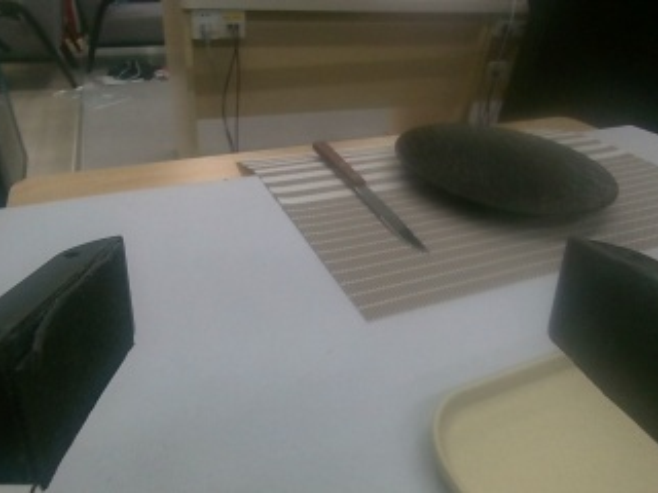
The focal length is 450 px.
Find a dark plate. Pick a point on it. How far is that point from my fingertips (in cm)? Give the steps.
Where the fingertips would meet: pixel (334, 254), depth: about 11.2 cm
Dark plate: pixel (506, 169), depth: about 45.9 cm
Forward = object depth - fingertip depth = 45.9 - 11.2 = 34.7 cm
Right of the fingertips: about 20.9 cm
Down from the fingertips: about -8.2 cm
Straight-line distance = sqrt(forward^2 + right^2 + down^2) = sqrt(34.7^2 + 20.9^2 + (-8.2)^2) = 41.3 cm
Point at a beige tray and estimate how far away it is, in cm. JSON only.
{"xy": [535, 436], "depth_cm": 21.6}
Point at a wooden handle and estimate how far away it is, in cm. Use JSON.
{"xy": [340, 167], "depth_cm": 44.9}
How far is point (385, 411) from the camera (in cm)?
23.0
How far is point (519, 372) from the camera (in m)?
0.236
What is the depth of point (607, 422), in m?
0.226
